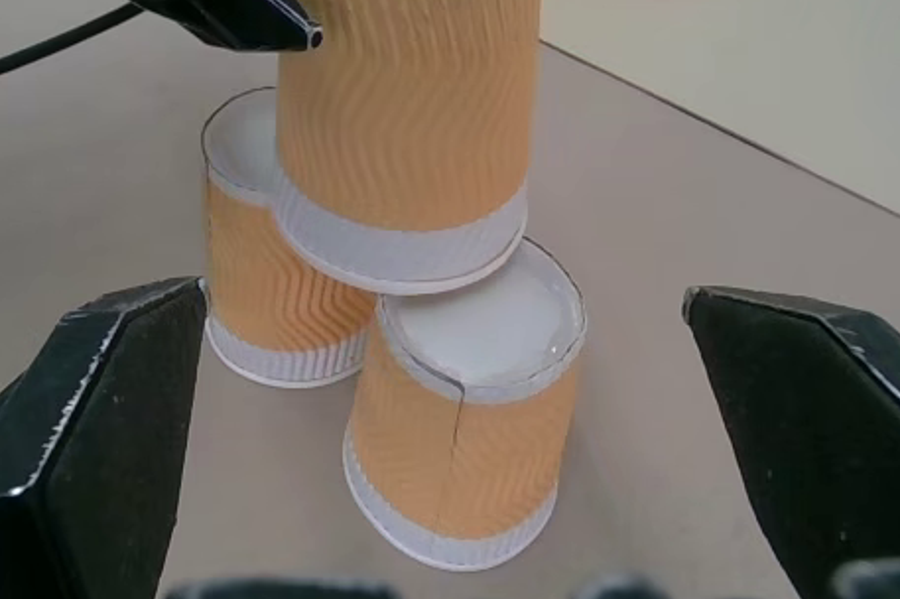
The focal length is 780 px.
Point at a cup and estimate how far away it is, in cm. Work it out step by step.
Pixel: (286, 326)
Opposite edges: (202, 135), (322, 383)
Size in the image = sqrt((322 - 202)^2 + (383 - 135)^2) = 276 px
Real size ≈ 9.6 cm
Distance = focal length * real size / size in the image = 780 * 9.6 / 276 = 27.1 cm
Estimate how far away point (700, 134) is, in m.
0.386
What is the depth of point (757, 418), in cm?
8.5
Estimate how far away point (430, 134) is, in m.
0.174
